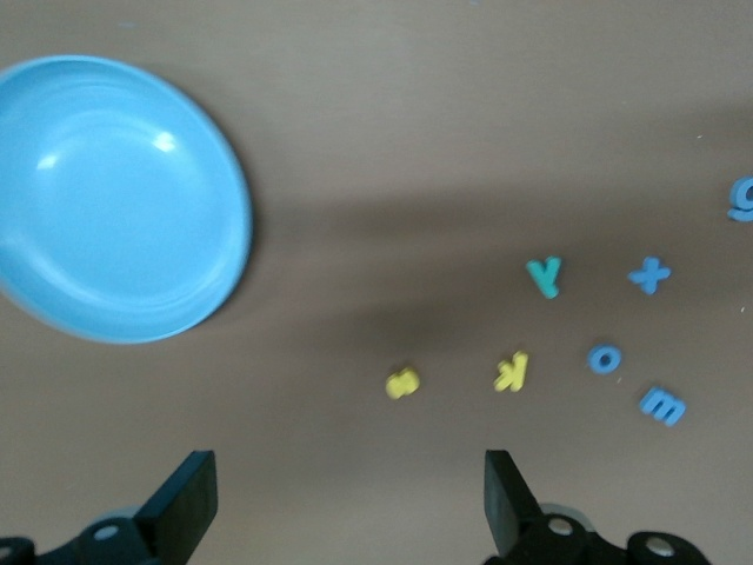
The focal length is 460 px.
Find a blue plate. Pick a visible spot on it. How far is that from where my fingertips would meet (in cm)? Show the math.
Where the fingertips would meet: at (351, 460), depth ≈ 16.4 cm
Blue plate: at (126, 206), depth ≈ 33.2 cm
Ahead = object depth - fingertip depth = 33.2 - 16.4 = 16.8 cm
Right of the fingertips ≈ -17.6 cm
Down from the fingertips ≈ -12.2 cm
Total distance = sqrt(ahead^2 + right^2 + down^2) = sqrt(16.8^2 + (-17.6)^2 + (-12.2)^2) = 27.2 cm
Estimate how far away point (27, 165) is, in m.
0.318
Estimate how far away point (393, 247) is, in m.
0.354
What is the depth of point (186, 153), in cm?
31.9
